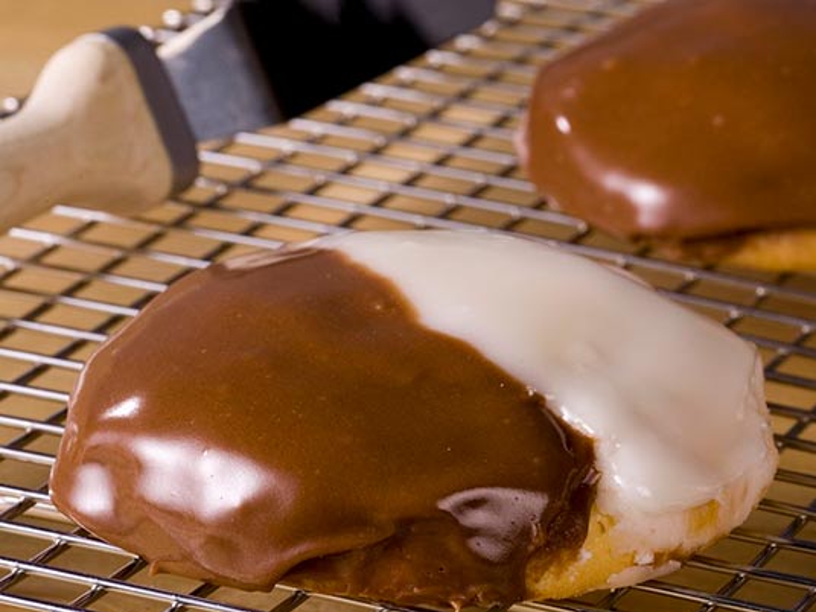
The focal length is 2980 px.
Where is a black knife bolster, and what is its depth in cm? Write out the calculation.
Position in the image: (162, 105)
Edges: (128, 28), (192, 183)
Apparent span = √((192 - 128)² + (183 - 28)²) = 168 px
Physical span ≈ 2.6 cm
Distance from the camera = focal length × physical span / apparent span = 2980 × 2.6 / 168 = 46.1 cm
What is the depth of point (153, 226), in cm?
47.4
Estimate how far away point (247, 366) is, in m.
0.374
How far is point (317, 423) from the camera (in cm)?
36.8
